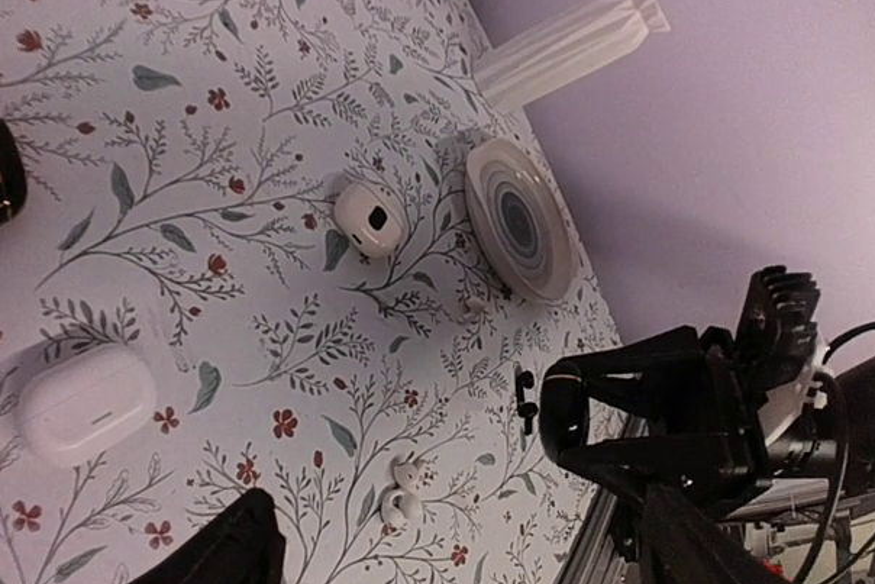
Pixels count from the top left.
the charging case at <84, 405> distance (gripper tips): 0.158 m
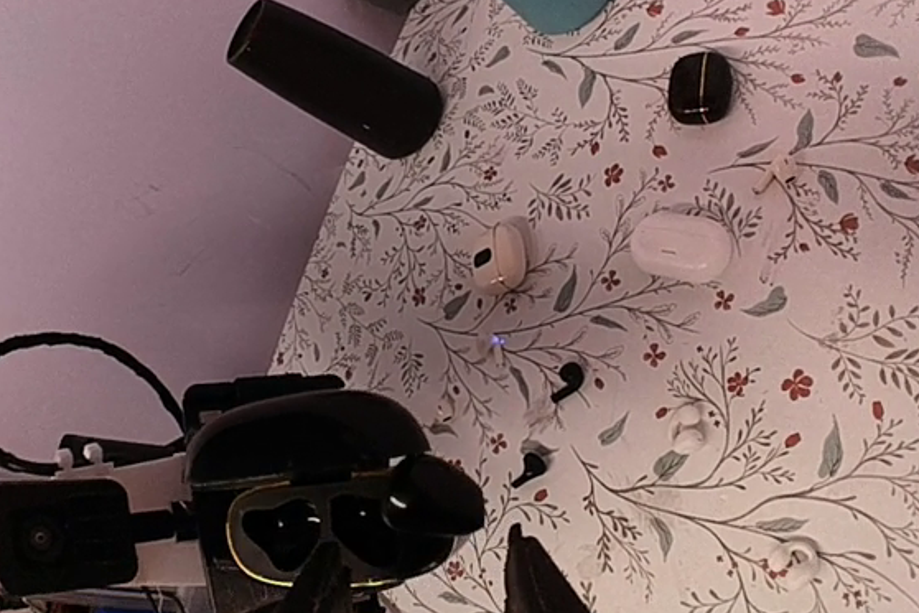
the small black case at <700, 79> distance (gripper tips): 0.339 m
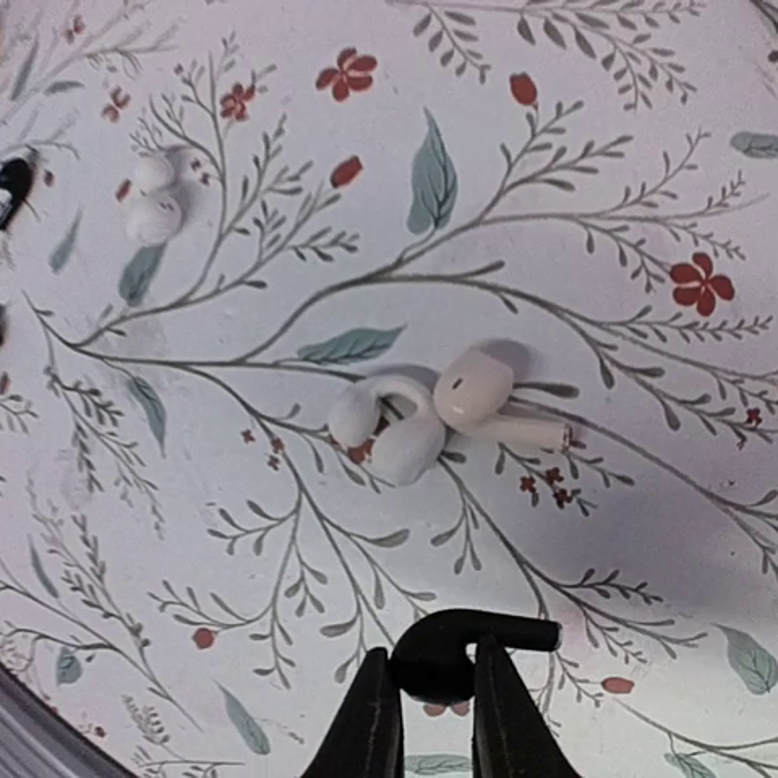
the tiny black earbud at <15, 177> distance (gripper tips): 0.223 m
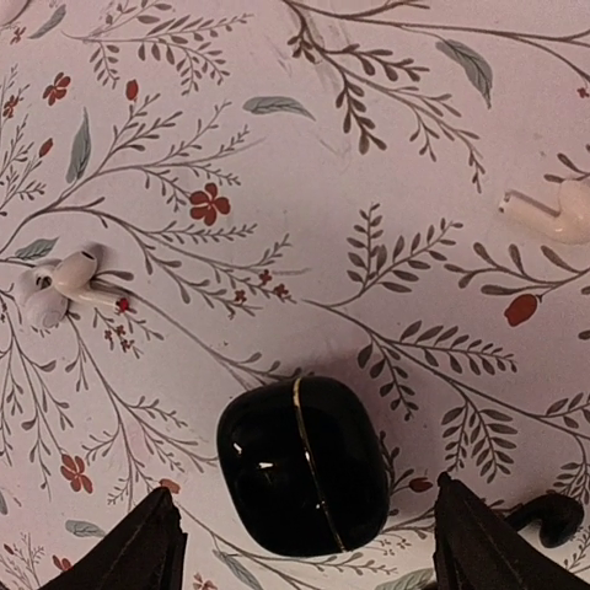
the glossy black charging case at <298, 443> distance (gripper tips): 0.017 m
